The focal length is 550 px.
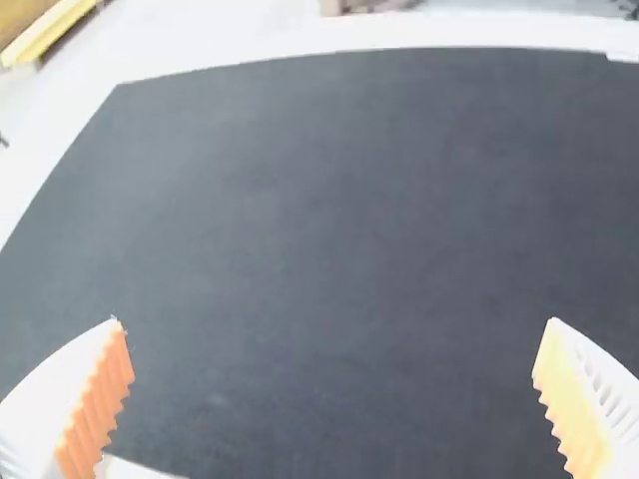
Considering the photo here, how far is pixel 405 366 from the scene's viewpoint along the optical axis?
0.48 m

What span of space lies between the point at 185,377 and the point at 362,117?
429mm

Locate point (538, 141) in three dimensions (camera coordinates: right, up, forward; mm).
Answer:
(268, 140, 640)

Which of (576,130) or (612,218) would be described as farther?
(576,130)

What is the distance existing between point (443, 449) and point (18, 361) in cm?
50.4

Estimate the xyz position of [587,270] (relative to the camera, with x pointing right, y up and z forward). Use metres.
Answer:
(0.264, -0.020, 0.500)

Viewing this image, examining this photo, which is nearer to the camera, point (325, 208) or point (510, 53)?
point (325, 208)

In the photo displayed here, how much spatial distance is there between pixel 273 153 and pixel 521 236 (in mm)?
352

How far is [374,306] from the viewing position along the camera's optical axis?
531mm

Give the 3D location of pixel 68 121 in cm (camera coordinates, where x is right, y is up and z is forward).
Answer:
(-52.9, 26.7, 98.1)

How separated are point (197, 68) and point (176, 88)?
0.07 m

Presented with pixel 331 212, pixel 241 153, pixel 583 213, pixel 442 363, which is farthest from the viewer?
pixel 241 153

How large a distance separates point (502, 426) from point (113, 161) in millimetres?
697

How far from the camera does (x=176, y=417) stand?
48.6 cm

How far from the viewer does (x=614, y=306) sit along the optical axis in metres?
0.47

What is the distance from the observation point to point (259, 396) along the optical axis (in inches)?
19.20

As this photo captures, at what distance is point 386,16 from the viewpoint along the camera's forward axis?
97.4 cm

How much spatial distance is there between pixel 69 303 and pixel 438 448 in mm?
472

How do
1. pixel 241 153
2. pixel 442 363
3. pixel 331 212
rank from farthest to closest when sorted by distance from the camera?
pixel 241 153 → pixel 331 212 → pixel 442 363

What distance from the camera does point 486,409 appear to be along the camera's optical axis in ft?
1.42

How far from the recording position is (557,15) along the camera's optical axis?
0.89 meters

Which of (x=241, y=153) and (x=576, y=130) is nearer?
(x=576, y=130)

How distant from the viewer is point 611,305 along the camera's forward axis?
467mm
